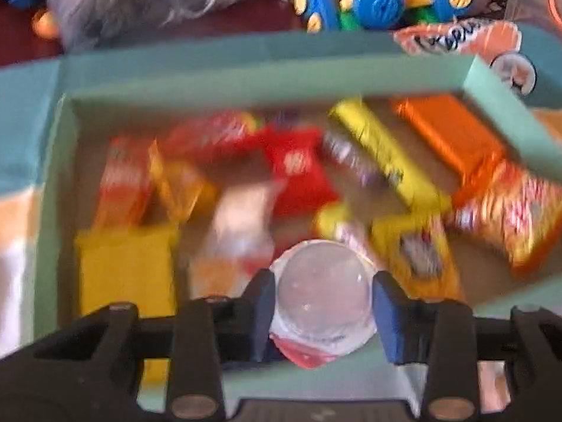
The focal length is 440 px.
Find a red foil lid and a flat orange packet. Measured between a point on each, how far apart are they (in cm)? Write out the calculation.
Red foil lid: at (321, 303), depth ≈ 14.5 cm
Flat orange packet: at (446, 135), depth ≈ 36.2 cm
Gap across the image ≈ 13.1 cm
Depth gap = 36.2 − 14.5 = 21.7 cm
Total distance = √(gap across the image² + depth gap²) = √(13.1² + 21.7²) = 25.3 cm
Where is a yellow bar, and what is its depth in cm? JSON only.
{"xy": [384, 156], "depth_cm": 33.8}
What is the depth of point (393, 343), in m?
0.104
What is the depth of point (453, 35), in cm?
50.4
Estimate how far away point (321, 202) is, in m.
0.315
